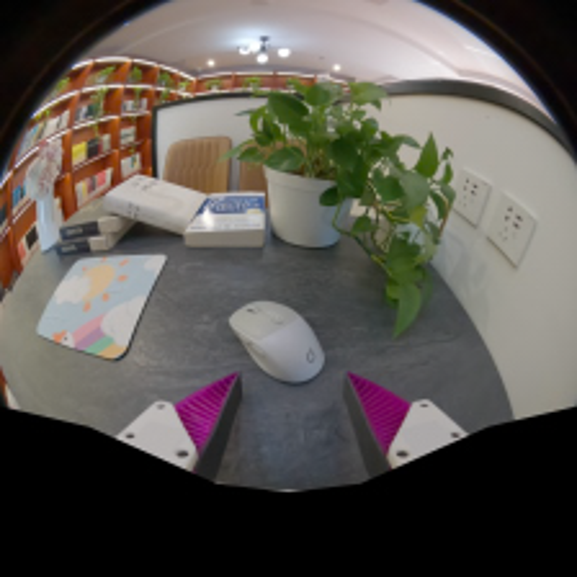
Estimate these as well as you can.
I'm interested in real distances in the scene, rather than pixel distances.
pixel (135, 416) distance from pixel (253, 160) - 0.370 meters
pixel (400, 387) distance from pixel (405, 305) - 0.095 meters
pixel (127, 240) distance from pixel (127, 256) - 0.071 meters
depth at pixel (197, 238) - 0.353 meters
